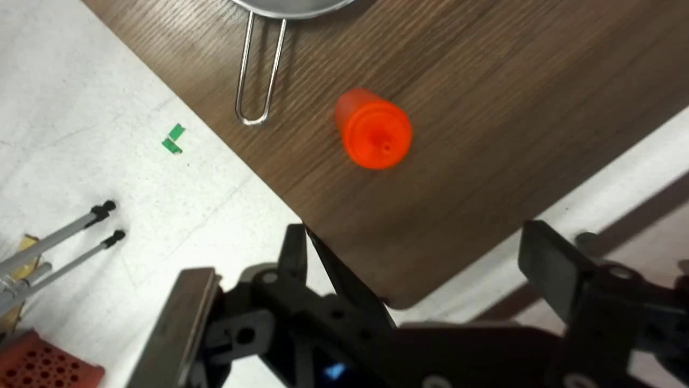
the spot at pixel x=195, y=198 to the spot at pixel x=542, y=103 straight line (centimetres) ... 91.7
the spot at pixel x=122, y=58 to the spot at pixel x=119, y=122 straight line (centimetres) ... 15.1
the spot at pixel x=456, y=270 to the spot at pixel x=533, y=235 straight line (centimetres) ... 18.9
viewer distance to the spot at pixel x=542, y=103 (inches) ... 11.4
